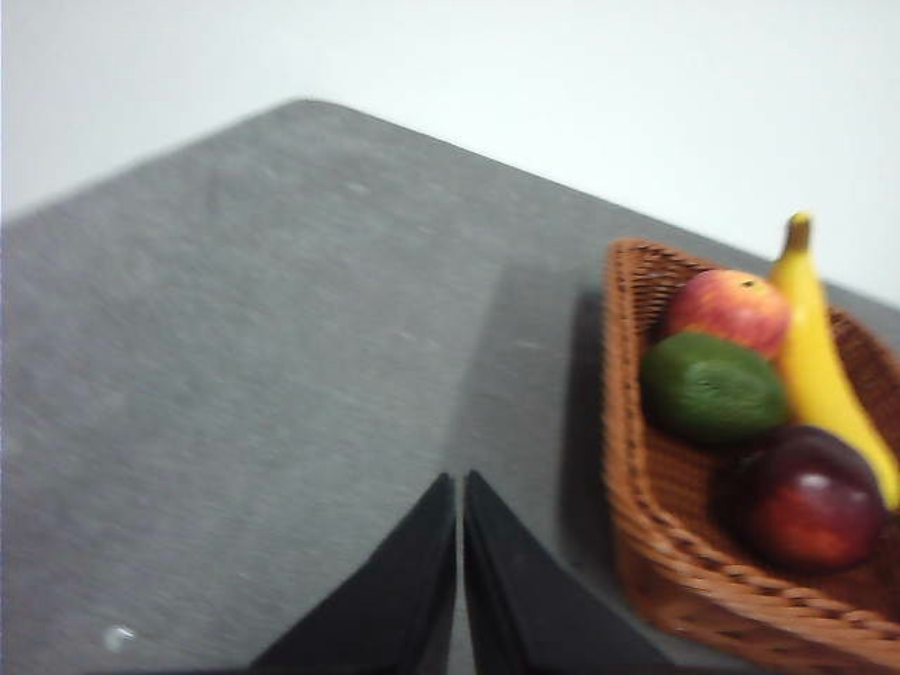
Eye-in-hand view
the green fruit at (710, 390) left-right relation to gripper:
right
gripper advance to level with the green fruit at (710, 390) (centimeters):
21
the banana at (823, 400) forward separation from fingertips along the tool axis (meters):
0.23
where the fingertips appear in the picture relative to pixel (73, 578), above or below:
above
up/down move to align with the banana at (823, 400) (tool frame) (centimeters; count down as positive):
9
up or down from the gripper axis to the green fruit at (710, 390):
down
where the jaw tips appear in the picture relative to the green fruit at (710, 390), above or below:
below
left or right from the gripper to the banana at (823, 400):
right
